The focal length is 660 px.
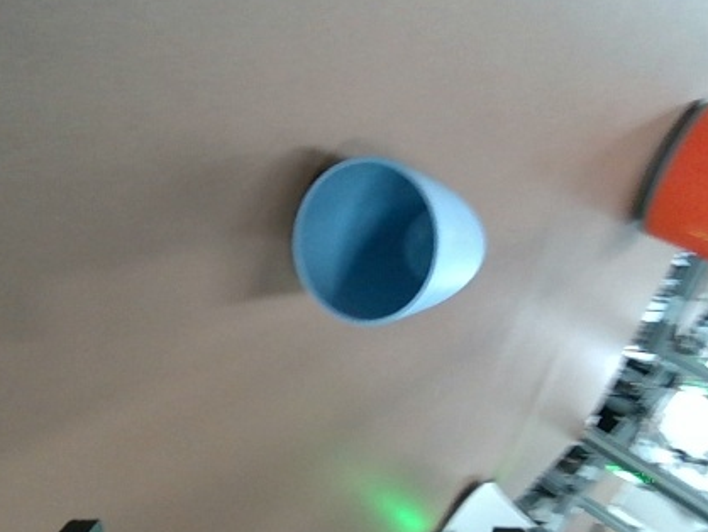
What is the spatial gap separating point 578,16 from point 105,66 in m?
0.364

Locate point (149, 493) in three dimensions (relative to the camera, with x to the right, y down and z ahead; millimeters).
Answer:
(-107, 119, 333)

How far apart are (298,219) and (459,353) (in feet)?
1.052

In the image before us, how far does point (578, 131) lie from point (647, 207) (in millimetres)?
317

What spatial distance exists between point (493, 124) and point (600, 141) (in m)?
0.228

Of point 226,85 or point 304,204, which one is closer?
point 226,85

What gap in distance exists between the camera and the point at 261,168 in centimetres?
29.3

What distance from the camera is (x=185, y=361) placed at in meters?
0.311

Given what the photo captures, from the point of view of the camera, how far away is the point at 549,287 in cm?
72.0

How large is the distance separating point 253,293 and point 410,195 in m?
0.105

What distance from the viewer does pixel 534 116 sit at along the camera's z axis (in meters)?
0.490

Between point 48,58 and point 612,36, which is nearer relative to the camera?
point 48,58

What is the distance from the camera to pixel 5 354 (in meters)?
0.232

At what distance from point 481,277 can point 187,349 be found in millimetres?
310

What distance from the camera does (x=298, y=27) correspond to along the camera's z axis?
0.274 meters

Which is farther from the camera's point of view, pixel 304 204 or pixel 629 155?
pixel 629 155

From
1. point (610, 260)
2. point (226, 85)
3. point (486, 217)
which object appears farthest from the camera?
point (610, 260)

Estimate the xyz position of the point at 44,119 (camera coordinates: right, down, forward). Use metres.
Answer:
(-0.098, -0.046, 0.208)

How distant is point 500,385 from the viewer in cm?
74.7

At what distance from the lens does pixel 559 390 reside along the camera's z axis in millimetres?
1015

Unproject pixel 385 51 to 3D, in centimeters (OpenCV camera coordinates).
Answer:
(1.5, -10.3, 32.4)

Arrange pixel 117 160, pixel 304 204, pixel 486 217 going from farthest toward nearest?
1. pixel 486 217
2. pixel 304 204
3. pixel 117 160

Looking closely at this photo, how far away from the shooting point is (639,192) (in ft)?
2.706
